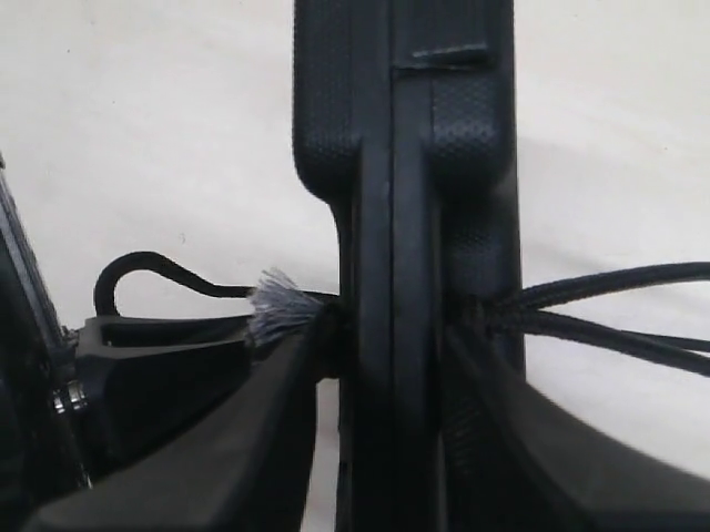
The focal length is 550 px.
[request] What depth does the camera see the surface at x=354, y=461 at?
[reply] Around 106 millimeters.
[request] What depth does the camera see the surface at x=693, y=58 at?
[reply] Around 329 millimeters.
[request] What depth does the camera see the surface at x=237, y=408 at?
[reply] Around 84 millimeters.
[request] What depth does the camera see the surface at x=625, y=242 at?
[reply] Around 324 millimeters.
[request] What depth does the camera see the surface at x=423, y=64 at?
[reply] Around 111 millimeters.
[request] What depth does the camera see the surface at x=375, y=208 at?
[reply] Around 109 millimeters.
